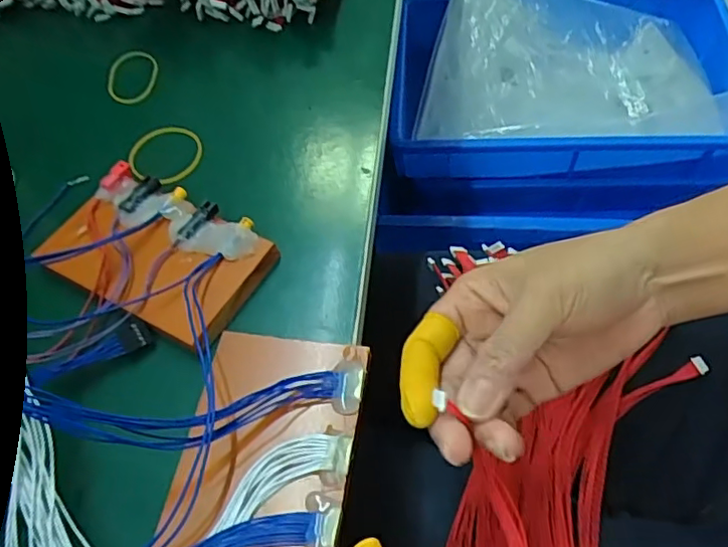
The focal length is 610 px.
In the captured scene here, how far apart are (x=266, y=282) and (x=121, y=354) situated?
8.1 cm

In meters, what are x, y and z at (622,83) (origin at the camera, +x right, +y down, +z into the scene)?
(0.340, -0.249, 0.803)

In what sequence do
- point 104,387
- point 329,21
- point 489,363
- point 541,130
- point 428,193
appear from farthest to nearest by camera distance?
point 428,193 → point 541,130 → point 329,21 → point 104,387 → point 489,363

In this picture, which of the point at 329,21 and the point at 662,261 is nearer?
the point at 662,261

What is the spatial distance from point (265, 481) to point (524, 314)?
0.134 metres

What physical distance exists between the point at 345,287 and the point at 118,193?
0.148m

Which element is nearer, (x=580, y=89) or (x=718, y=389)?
(x=718, y=389)

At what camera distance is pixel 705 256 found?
1.020 feet

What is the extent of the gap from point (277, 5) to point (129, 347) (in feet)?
0.916

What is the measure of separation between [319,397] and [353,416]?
0.018 m

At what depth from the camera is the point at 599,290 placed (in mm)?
282

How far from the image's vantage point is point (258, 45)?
46.7 cm

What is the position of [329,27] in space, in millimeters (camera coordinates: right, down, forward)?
(-26, -185, 460)

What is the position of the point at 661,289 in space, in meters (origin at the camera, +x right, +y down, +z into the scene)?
(0.147, 0.008, 0.303)

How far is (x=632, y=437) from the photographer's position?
412 millimetres

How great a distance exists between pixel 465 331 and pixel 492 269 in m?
0.034

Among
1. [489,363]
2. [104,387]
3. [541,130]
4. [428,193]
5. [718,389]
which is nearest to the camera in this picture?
[489,363]

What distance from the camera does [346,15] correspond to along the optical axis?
0.470 meters

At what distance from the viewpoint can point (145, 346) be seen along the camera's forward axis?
0.308 metres

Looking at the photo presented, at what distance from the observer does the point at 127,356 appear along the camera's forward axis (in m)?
0.307

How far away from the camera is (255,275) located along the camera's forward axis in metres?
0.324

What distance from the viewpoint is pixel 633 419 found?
16.10 inches
